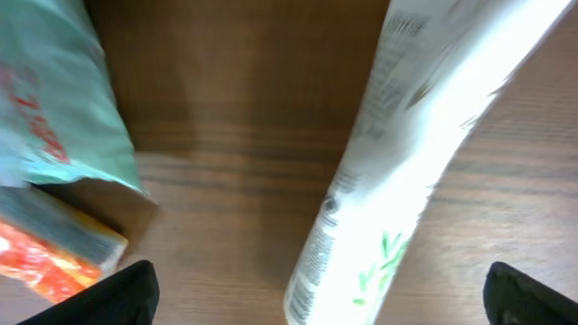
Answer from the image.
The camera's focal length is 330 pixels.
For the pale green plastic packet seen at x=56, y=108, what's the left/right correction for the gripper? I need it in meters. Left 0.101 m.
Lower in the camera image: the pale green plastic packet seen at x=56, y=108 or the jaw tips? The jaw tips.
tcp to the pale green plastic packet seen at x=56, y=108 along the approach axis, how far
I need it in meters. 0.049 m.
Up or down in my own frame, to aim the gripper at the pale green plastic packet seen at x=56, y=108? Up.
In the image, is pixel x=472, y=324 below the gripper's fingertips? Yes.
